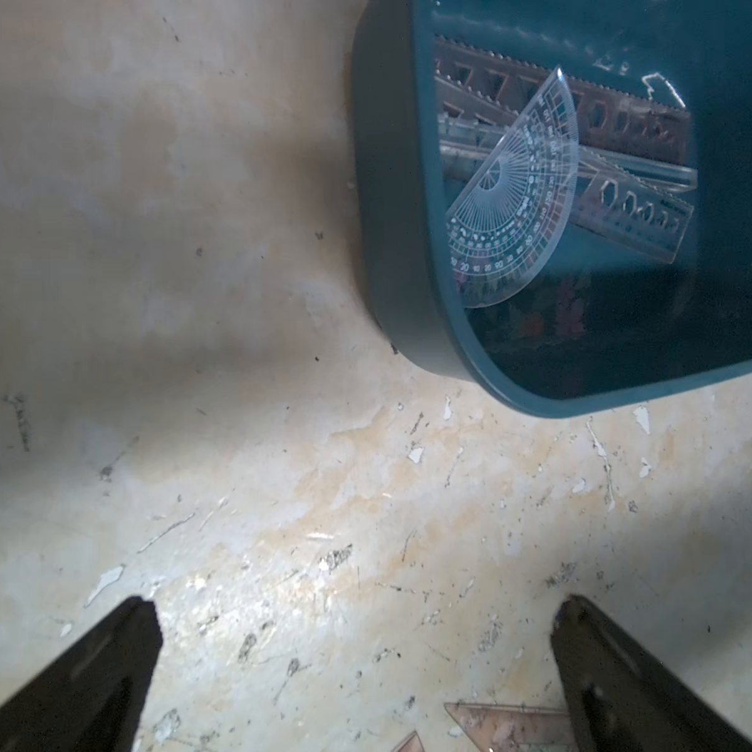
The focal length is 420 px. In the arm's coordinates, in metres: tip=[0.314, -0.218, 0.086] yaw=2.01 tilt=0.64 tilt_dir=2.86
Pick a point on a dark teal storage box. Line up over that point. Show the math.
Dark teal storage box: pixel (702, 319)
Where the gripper would land: (279, 516)
Gap right in the picture ≈ 0.245 m
Gap up in the picture ≈ 0.082 m
Picture right, in the arm's axes = (cos(yaw), sin(yaw)) = (cos(2.01), sin(2.01)) = (-0.425, 0.905)
Picture up, in the arm's axes = (-sin(yaw), cos(yaw)) = (-0.905, -0.425)
Move = gap right × picture right + gap up × picture up = 0.245 × (-0.425, 0.905) + 0.082 × (-0.905, -0.425) = (-0.178, 0.187) m
Goal = tip + move = (0.314, -0.218) + (-0.178, 0.187) = (0.136, -0.031) m
Length of the move = √((-0.178)² + 0.187²) = 0.258 m
Lined up before moving (within 0.02 m)? 0.258 ≥ 0.02, so no
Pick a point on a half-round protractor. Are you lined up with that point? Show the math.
Half-round protractor: pixel (506, 217)
Where the gripper would land: (279, 516)
Gap right in the picture ≈ 0.101 m
Gap up in the picture ≈ 0.119 m
Picture right, in the arm's axes = (cos(yaw), sin(yaw)) = (cos(2.01), sin(2.01)) = (-0.425, 0.905)
Picture up, in the arm's axes = (-sin(yaw), cos(yaw)) = (-0.905, -0.425)
Move = gap right × picture right + gap up × picture up = 0.101 × (-0.425, 0.905) + 0.119 × (-0.905, -0.425) = (-0.151, 0.041) m
Goal = tip + move = (0.314, -0.218) + (-0.151, 0.041) = (0.163, -0.177) m
Length of the move = √((-0.151)² + 0.041²) = 0.156 m
Lined up (within 0.02 m)? 0.156 ≥ 0.02, so no
